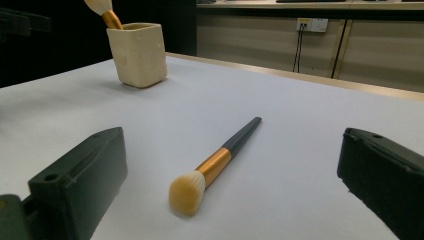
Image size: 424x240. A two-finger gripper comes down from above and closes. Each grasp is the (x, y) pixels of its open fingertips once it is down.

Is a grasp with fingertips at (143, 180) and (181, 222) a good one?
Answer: No

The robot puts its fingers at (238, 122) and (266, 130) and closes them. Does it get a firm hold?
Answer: No

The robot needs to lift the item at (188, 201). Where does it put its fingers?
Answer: [[214, 147], [244, 160]]

